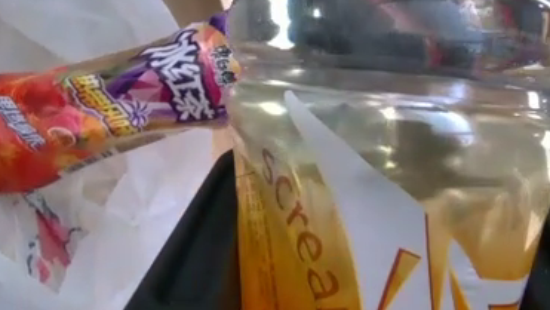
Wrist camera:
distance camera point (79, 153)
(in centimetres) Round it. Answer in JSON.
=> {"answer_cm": 27}
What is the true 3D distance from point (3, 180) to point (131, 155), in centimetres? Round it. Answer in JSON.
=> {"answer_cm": 13}
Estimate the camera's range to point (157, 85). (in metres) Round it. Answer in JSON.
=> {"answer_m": 0.26}
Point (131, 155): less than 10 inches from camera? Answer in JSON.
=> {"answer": false}
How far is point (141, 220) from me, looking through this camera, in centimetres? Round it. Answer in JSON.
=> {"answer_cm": 38}
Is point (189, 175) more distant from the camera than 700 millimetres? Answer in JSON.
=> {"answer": false}
